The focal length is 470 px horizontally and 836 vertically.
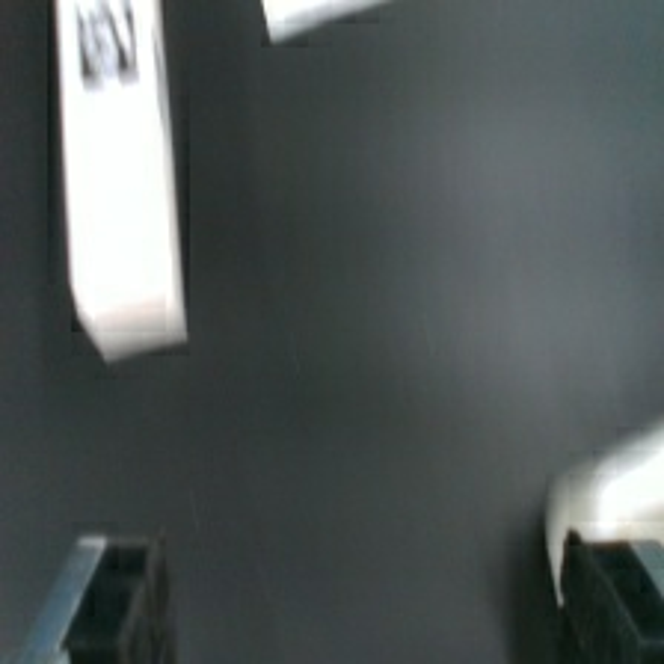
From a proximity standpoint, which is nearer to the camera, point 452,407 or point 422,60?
point 452,407

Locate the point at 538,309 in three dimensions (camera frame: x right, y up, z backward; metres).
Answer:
(0.093, 0.004, -0.217)

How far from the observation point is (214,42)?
0.22 m

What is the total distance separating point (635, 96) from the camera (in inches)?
9.86

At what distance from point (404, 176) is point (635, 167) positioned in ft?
0.41

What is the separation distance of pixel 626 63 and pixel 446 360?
14.5 centimetres

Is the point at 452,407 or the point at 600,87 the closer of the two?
the point at 452,407

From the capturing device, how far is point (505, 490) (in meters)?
0.20

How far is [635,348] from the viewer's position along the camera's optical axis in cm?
22.4

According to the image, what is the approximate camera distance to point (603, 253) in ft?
0.75

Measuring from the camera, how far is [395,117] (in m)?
0.23

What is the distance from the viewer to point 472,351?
0.21 m

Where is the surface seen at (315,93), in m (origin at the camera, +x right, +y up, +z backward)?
(-0.010, 0.063, -0.226)

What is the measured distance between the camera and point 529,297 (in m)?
0.22

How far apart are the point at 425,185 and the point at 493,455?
76mm

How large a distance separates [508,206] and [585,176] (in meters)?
0.04

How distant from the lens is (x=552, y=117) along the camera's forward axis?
23.5cm

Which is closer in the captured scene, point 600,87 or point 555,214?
point 555,214

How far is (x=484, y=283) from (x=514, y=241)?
0.02 metres

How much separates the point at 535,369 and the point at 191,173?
0.16 metres

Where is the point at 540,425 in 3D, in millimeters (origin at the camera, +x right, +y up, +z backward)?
(92, -25, -212)
